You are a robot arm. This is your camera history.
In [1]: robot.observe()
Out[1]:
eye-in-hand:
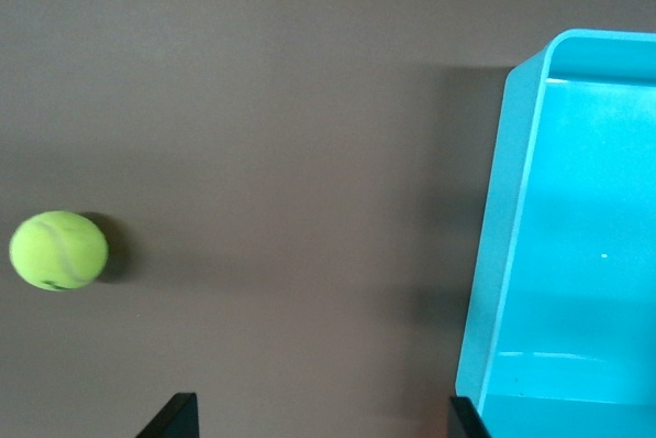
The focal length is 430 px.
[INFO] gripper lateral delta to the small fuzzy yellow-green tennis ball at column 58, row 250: left: 21.8cm
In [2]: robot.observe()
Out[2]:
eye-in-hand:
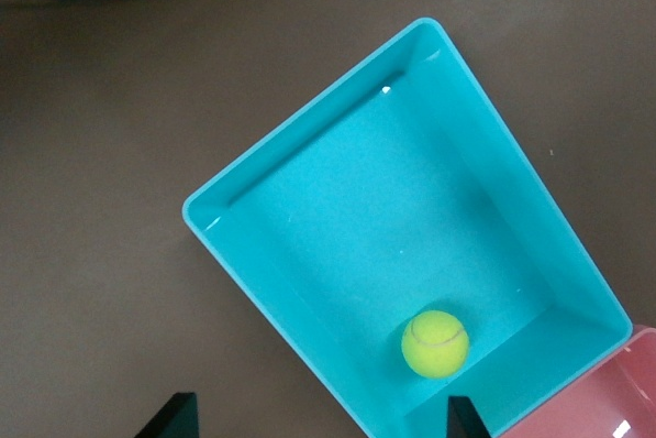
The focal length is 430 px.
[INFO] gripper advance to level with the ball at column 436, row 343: 23.4cm
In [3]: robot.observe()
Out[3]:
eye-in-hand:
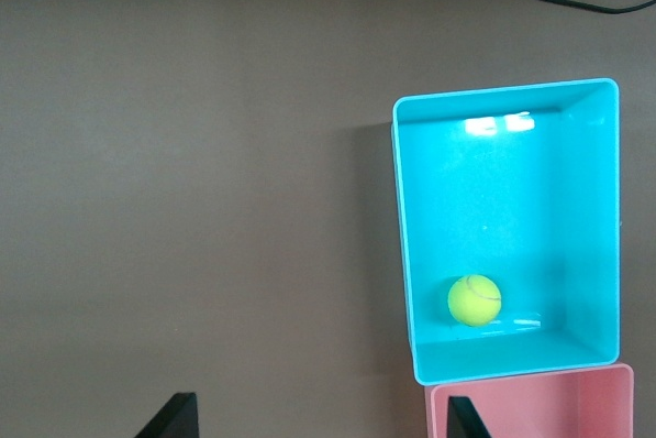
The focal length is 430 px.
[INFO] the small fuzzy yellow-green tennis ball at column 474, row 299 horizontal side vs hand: right
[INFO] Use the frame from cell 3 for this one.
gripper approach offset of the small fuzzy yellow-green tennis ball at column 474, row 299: 36.5cm
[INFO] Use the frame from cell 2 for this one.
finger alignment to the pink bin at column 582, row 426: right: 27.6cm / down: 17.9cm
